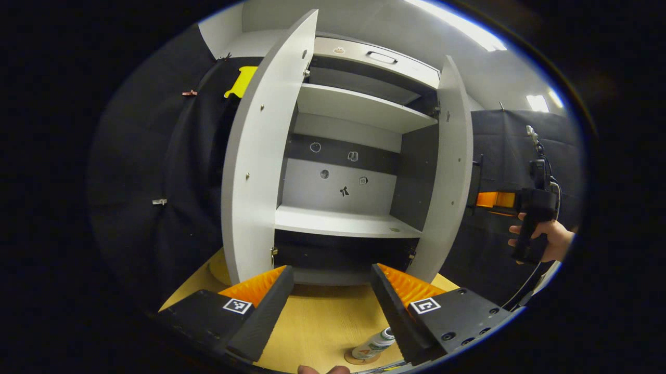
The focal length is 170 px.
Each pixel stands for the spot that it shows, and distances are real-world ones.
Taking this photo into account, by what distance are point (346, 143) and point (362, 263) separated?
568mm

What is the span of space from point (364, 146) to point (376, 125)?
123mm

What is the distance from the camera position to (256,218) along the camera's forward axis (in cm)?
23.5

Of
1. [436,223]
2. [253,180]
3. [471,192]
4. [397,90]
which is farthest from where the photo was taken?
[471,192]

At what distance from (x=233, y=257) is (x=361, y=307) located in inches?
20.73

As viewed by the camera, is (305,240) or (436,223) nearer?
(436,223)

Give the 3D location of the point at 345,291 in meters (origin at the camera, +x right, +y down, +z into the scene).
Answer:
(0.050, 0.451, 0.532)

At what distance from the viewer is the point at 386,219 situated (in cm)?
64.4

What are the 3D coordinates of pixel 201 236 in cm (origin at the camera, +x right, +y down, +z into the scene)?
(-80.2, 32.4, 75.0)

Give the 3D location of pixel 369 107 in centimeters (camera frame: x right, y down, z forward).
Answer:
(12.8, -32.0, 49.9)

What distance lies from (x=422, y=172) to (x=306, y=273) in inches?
22.40

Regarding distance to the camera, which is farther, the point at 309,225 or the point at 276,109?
the point at 309,225

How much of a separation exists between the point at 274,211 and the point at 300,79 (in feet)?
1.314

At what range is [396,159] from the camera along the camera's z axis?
733mm

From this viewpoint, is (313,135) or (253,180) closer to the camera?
(253,180)

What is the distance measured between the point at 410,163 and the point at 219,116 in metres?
1.026

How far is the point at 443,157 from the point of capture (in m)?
0.430

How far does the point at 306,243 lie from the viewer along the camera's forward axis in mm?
693

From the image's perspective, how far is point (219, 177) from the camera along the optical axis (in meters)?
0.760

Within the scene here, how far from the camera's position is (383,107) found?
473mm

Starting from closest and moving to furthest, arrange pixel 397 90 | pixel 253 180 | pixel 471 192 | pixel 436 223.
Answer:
pixel 253 180 < pixel 436 223 < pixel 397 90 < pixel 471 192

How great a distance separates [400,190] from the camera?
26.92 inches

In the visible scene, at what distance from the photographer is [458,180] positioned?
0.355 m
